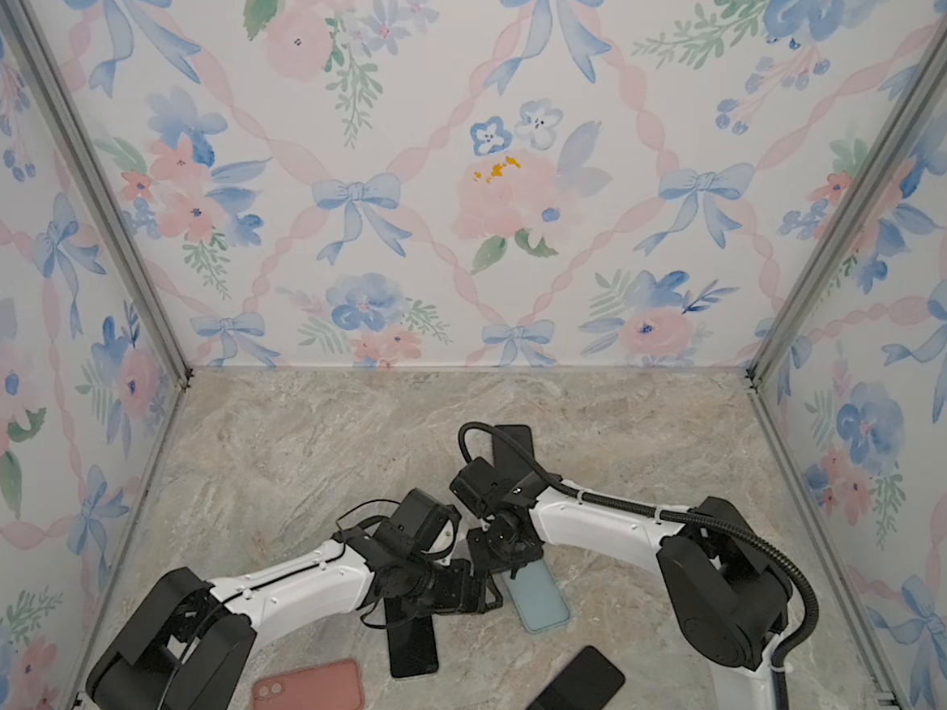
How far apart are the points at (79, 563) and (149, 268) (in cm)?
51.7
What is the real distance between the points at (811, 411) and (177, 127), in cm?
116.9
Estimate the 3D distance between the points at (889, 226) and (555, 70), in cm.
56.4
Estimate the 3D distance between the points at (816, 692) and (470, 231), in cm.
87.2
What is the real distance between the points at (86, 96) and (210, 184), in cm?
19.1
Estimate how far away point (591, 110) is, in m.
0.881
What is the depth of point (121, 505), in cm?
105.7
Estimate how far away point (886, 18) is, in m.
0.788
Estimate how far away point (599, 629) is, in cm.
90.4
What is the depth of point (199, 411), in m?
1.168
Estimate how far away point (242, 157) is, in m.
0.931
